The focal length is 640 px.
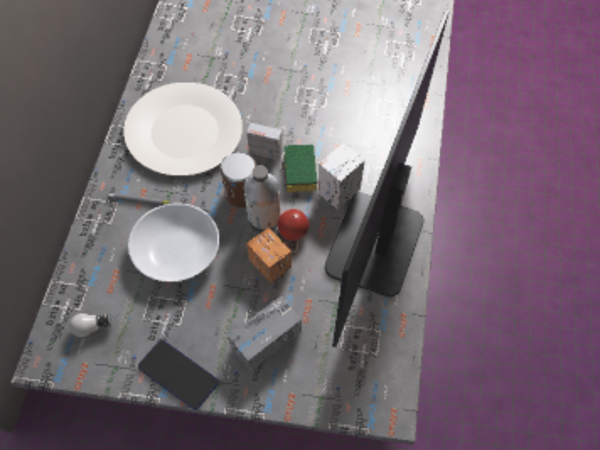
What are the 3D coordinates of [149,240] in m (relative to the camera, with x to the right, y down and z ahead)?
(-0.311, 0.033, 1.373)

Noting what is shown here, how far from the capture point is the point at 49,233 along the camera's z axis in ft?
6.03

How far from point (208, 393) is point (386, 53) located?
0.96 meters

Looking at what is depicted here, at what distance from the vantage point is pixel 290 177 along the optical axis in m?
1.42

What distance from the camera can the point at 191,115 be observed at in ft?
5.05

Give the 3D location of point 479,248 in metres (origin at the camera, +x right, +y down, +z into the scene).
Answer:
(0.593, 0.077, 2.054)

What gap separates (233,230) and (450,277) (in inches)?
34.86

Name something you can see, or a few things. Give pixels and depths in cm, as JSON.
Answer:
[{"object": "bulb", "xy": [88, 324], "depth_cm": 125.6}, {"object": "box", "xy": [265, 140], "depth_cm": 143.0}, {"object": "plate", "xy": [182, 128], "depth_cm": 152.1}, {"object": "bottle", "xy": [262, 199], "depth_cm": 127.9}]

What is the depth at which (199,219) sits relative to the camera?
4.537ft

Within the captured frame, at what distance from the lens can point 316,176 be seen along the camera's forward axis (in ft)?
4.67

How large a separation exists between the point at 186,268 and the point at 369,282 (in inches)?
15.02

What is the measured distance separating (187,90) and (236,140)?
19.0cm

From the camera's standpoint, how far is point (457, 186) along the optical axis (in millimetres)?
2170

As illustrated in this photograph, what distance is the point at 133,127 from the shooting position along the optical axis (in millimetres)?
1508

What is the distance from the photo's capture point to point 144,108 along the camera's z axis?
153.5cm
